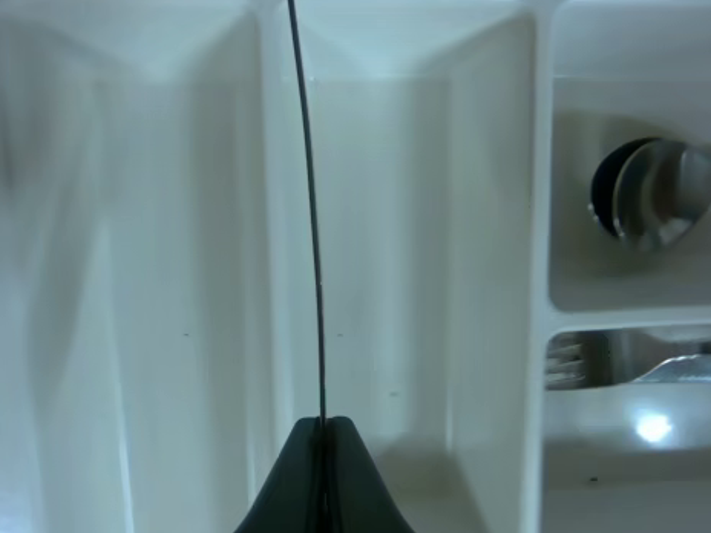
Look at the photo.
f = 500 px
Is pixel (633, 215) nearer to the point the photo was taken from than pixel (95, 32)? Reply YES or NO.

NO

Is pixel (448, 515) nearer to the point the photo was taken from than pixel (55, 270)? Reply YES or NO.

NO

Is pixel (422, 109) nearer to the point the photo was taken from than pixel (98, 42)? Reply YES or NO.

NO

